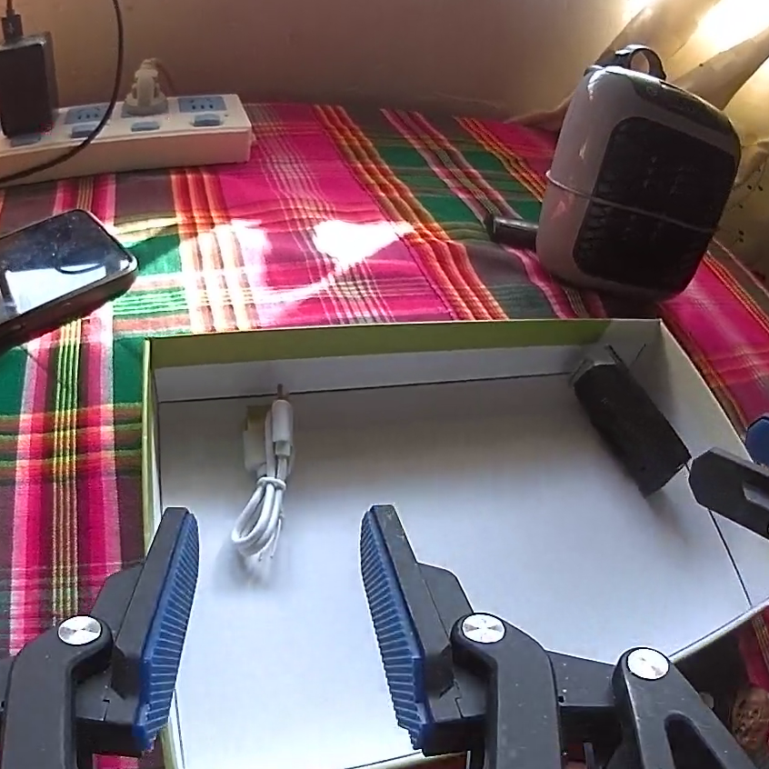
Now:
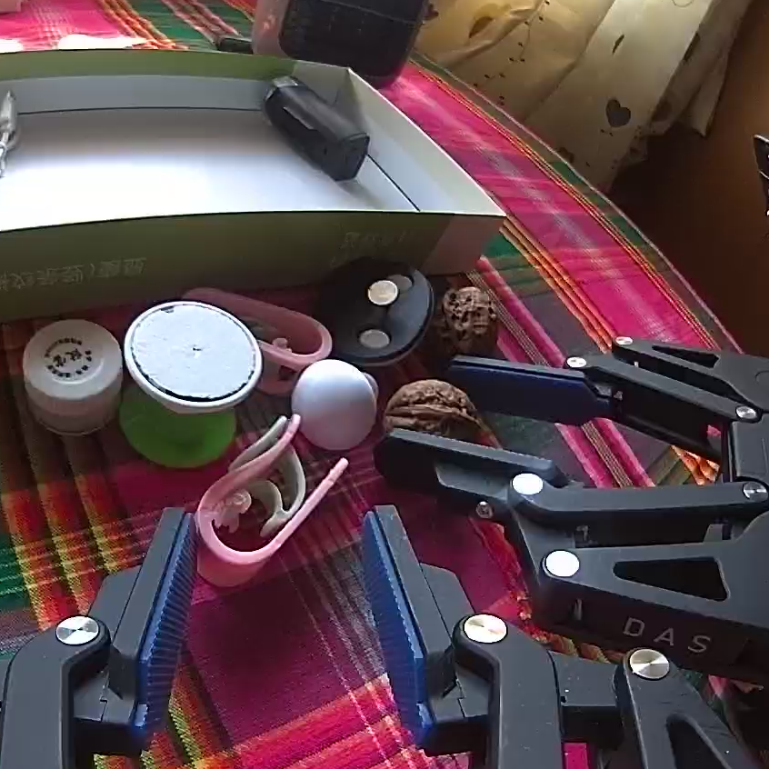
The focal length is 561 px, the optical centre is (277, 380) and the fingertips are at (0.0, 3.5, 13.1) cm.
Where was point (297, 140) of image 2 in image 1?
[608, 435]
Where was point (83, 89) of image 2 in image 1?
[364, 369]
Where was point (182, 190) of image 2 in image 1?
[495, 542]
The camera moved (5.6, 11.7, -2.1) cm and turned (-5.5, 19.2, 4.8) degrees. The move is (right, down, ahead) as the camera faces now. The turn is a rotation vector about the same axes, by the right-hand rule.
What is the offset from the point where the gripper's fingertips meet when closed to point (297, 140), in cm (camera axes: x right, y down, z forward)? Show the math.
Same point in image 1: (608, 435)
Lens distortion: too large to triangulate
Estimated depth ~ 27.0 cm
Right of the camera ~ 1.0 cm
Down from the camera ~ -12.3 cm
From the fingertips = (right, down, depth) - fingertips = (1.0, -12.3, 27.0) - (0.0, 3.5, 13.1) = (1.0, -15.8, 13.9) cm
Would closing now pinch that exact spot? no
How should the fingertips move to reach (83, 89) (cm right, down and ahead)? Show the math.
Same point in image 1: (364, 369)
Lens distortion: too large to triangulate
Estimated depth ~ 23.7 cm
Right of the camera ~ -9.5 cm
Down from the camera ~ -14.3 cm
From the fingertips = (right, down, depth) - fingertips = (-9.5, -14.3, 23.7) - (0.0, 3.5, 13.1) = (-9.5, -17.8, 10.6) cm
Would closing now pinch that exact spot? no
